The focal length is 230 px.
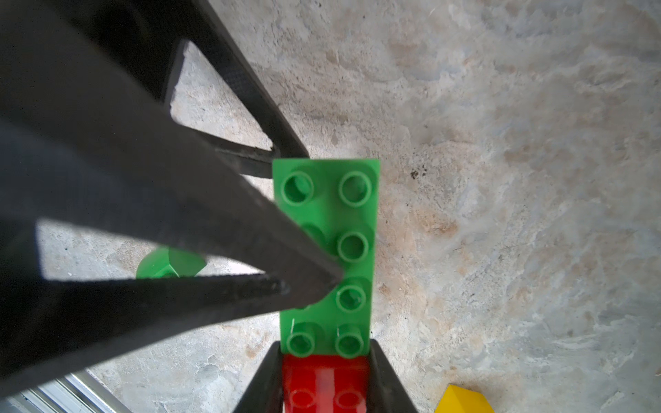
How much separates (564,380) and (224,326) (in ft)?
0.96

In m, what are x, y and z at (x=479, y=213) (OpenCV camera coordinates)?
(0.115, -0.004, 0.168)

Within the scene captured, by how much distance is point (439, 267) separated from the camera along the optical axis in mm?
178

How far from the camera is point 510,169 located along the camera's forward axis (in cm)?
16.0

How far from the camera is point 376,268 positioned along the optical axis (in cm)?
17.9

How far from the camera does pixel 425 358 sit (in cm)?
19.6

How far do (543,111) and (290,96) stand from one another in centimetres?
16.6

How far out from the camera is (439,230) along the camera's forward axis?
17.1 cm

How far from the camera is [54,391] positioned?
0.698 ft

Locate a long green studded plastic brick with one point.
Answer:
(325, 218)

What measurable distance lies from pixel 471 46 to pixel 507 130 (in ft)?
0.18

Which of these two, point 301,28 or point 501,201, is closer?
point 301,28

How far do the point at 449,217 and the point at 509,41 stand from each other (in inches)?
4.21

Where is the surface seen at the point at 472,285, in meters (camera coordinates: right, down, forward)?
(0.118, 0.048, 0.180)

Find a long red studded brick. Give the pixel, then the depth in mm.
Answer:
(324, 382), 79 mm

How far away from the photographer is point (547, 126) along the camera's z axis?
153 millimetres

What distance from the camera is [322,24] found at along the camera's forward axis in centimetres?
14.4

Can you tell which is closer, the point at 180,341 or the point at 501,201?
the point at 501,201

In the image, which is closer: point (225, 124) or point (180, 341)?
point (225, 124)
